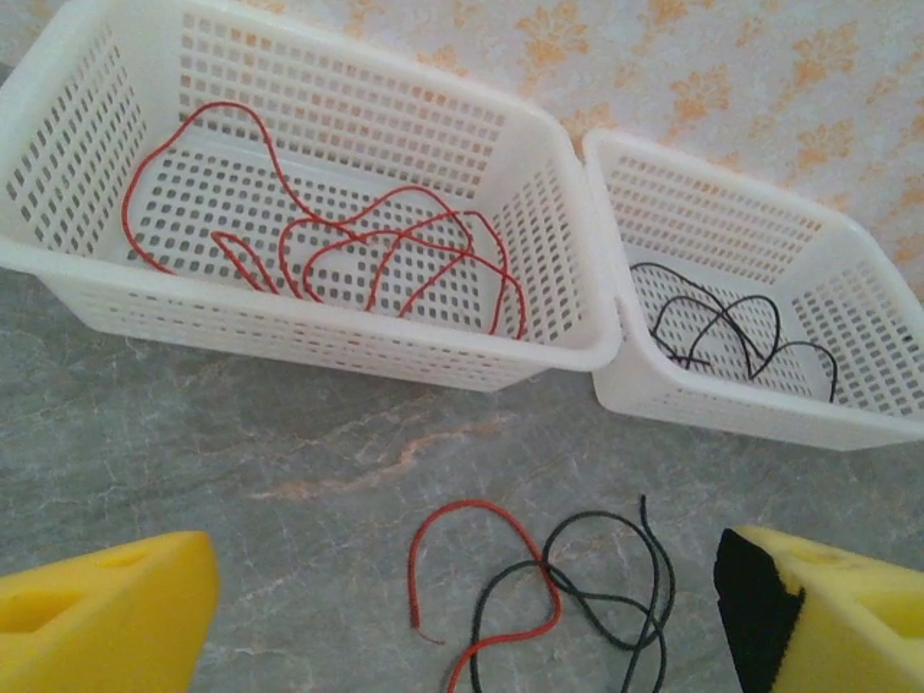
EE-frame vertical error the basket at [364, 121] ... 3.7 centimetres up
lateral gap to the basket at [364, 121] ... 8.2 centimetres left
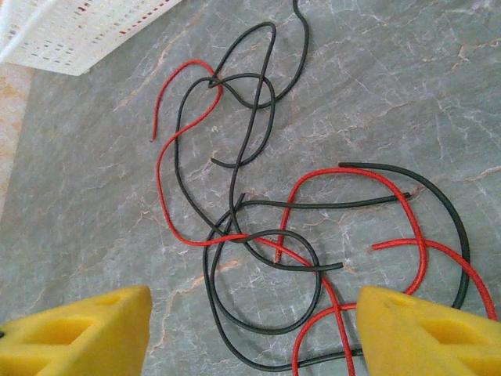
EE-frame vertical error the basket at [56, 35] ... 7.5 centimetres up
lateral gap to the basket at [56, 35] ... 23.3 centimetres left
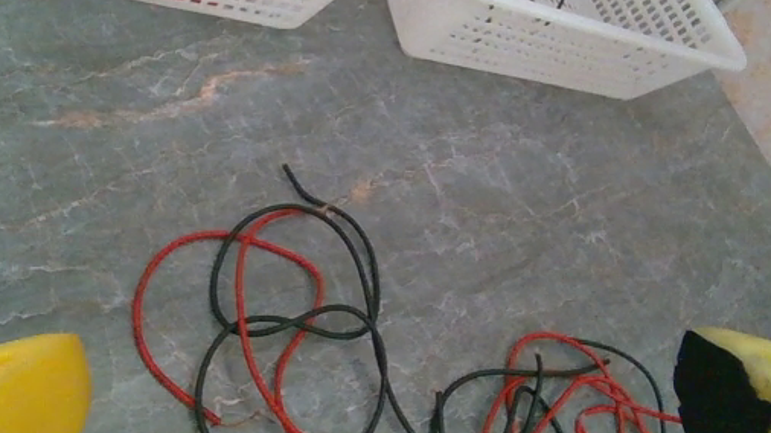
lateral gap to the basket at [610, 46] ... 17.9 centimetres right
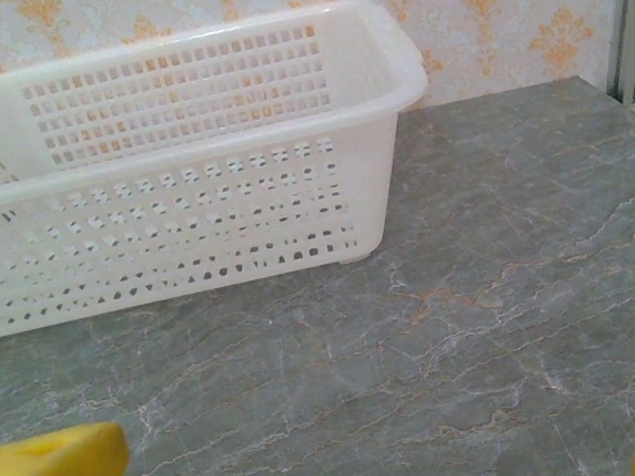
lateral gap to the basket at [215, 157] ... 7.0 centimetres left
